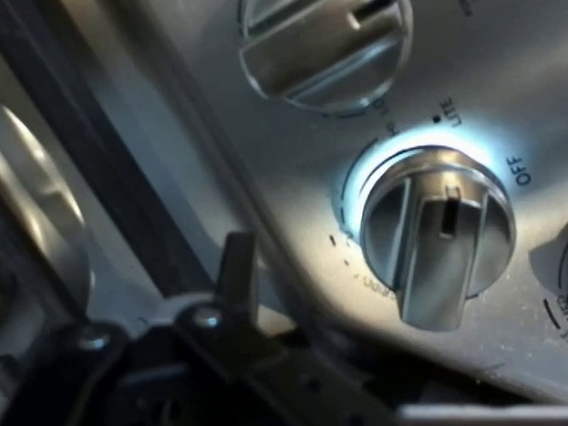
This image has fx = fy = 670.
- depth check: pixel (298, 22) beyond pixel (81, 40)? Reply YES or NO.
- NO
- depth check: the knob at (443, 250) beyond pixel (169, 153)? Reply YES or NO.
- NO
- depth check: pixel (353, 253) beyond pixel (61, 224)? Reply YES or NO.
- NO
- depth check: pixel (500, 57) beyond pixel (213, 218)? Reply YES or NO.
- NO
